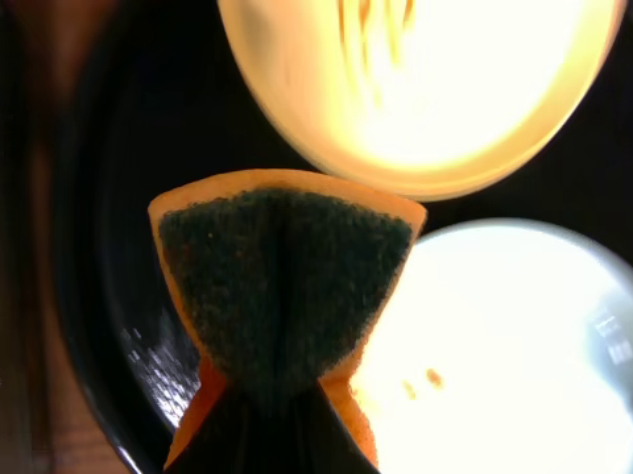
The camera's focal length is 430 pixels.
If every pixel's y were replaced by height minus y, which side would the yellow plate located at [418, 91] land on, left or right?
right
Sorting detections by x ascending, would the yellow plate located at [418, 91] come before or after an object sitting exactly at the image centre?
after
